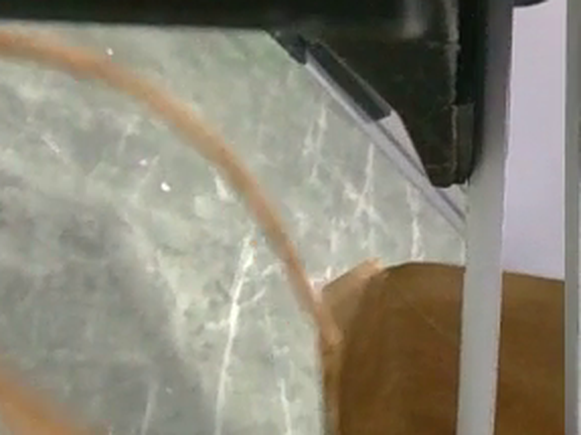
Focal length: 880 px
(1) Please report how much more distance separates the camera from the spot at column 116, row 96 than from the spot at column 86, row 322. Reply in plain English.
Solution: With the spot at column 86, row 322 set to zero depth, the spot at column 116, row 96 sits at 46 millimetres.
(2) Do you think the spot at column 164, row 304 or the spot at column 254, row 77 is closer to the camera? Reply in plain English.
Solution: Out of the spot at column 164, row 304 and the spot at column 254, row 77, closest to the camera is the spot at column 164, row 304.
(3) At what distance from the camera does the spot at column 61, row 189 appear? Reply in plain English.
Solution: Relative to the camera, the spot at column 61, row 189 sits at a depth of 255 millimetres.
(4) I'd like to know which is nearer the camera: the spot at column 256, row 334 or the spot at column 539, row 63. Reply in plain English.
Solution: Of the spot at column 256, row 334 and the spot at column 539, row 63, nearest the camera position is the spot at column 256, row 334.
